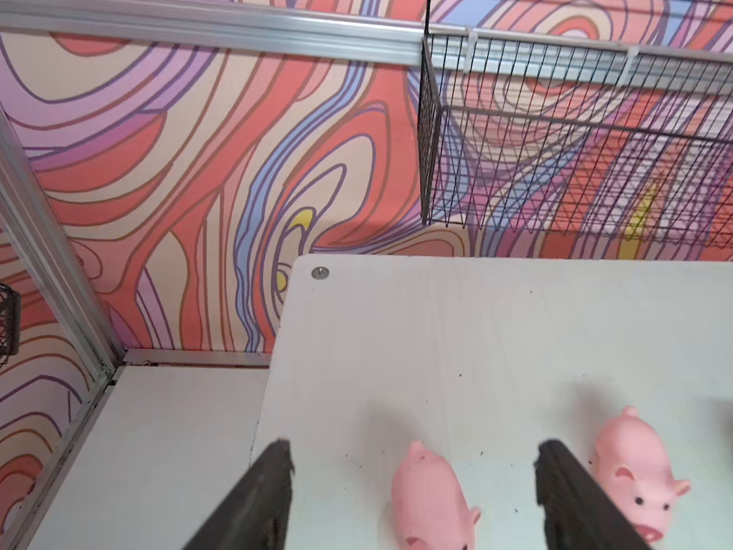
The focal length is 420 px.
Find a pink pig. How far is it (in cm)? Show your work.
Pixel: (433, 518)
Edges: (395, 523), (480, 513)
Size in pixels = sqrt((480 - 395)**2 + (523 - 513)**2) = 86 px
Actual size ~ 3.4 cm
Depth = focal length * actual size / size in pixels = 420 * 3.4 / 86 = 16.6 cm
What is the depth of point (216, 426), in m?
0.554
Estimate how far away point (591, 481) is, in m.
0.079
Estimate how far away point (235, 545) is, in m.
0.067
